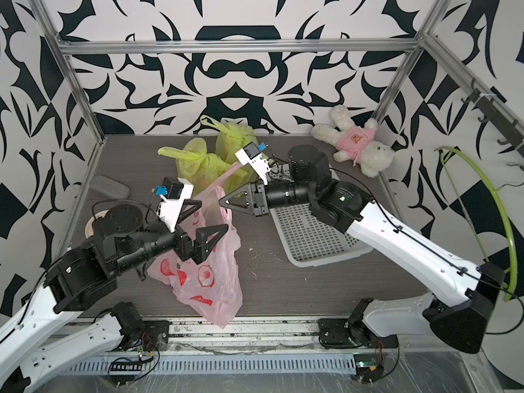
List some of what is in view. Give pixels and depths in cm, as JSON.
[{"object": "grey oval stone", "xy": [117, 191], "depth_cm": 100.8}, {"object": "white plush bunny pink shirt", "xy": [359, 145], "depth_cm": 108.9}]
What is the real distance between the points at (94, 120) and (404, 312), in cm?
118.3
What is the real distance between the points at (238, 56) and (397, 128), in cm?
66.2
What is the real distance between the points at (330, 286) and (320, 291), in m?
0.036
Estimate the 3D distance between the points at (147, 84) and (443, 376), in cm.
123.1
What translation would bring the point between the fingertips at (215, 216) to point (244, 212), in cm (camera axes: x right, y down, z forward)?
6.0, -0.8, 0.4
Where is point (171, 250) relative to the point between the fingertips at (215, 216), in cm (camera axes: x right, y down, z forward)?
-7.5, 4.7, -7.6
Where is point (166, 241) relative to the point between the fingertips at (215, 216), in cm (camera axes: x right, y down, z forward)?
-8.4, 2.8, -8.2
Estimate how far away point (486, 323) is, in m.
0.378
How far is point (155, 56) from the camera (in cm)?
99.0
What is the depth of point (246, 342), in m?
0.744
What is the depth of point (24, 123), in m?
0.809
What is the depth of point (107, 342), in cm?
60.1
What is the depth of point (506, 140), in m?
0.635
